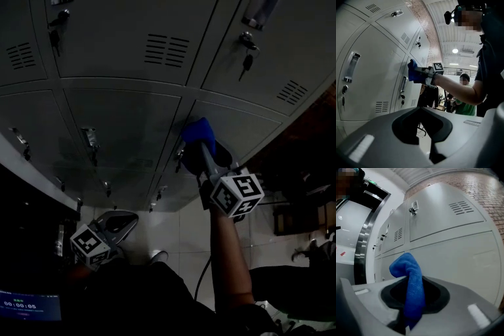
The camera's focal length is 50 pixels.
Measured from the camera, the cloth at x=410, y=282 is 8.4 cm away.
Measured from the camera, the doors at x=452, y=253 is 11.1 cm away.
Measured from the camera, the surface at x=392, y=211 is 46.0 cm away.
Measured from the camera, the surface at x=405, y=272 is 10.9 cm away.
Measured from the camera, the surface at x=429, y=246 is 14.4 cm away.
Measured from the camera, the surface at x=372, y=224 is 49.5 cm away.
